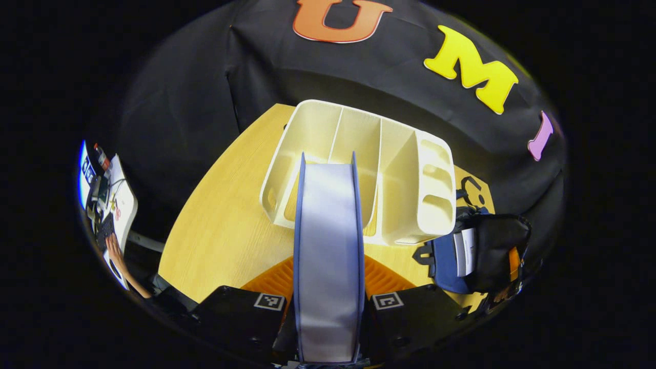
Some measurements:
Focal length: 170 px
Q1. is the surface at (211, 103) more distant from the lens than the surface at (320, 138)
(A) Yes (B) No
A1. A

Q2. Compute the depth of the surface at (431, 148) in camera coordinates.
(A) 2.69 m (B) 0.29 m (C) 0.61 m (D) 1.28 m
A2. B

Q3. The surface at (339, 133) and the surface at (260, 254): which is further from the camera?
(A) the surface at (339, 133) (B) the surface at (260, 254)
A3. A

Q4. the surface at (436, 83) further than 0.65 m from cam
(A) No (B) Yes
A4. A

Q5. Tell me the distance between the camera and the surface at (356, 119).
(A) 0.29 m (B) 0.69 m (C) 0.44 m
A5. A

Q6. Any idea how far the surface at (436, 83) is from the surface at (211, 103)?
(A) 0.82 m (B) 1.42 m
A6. A

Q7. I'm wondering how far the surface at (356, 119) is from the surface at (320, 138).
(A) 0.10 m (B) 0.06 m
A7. A

